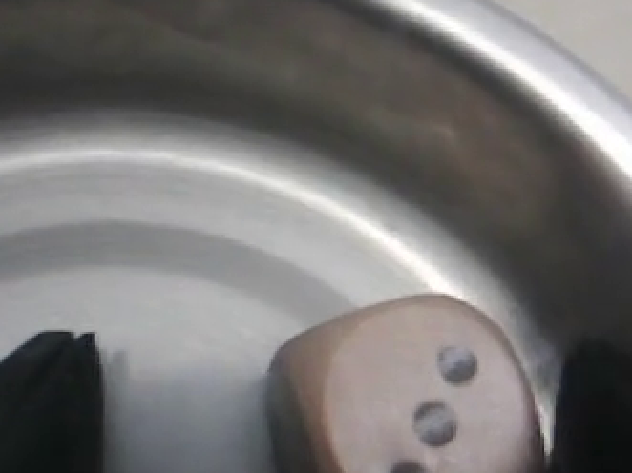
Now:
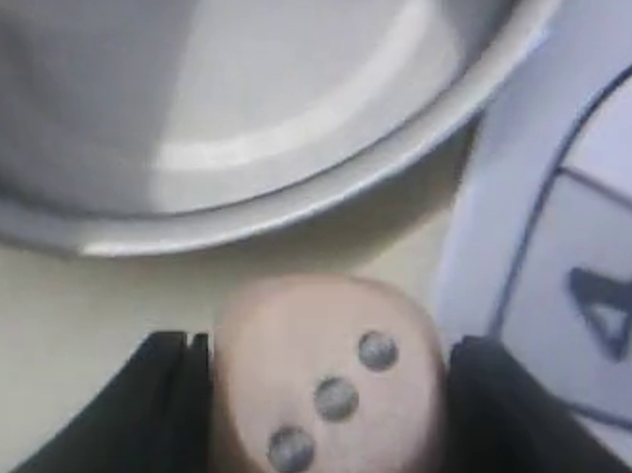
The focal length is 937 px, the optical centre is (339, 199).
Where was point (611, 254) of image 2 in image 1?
out of view
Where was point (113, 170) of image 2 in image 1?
out of view
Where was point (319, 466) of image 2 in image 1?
moved
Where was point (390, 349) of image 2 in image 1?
moved
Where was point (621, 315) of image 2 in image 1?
out of view
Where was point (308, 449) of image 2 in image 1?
moved
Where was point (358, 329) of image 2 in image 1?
moved
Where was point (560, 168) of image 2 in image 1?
out of view
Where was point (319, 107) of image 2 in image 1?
out of view
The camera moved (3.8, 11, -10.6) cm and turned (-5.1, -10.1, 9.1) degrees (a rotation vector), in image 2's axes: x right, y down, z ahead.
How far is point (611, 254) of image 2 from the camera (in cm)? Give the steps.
Match in image 1: out of view, so can't triangulate
Depth by eye ~ 20.8 cm
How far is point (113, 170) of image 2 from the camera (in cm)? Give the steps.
Match in image 1: out of view, so can't triangulate
Depth by eye ~ 22.3 cm
